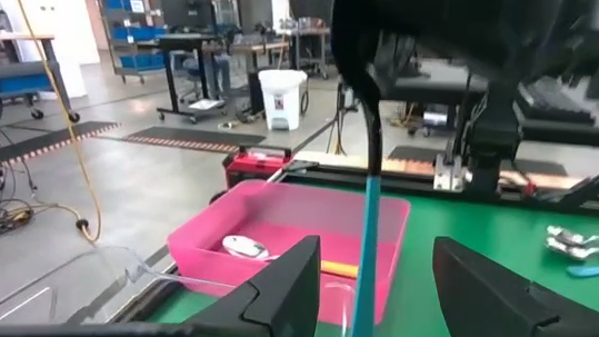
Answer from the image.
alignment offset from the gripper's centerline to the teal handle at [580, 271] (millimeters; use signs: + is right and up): (282, -194)
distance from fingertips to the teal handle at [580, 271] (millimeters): 446
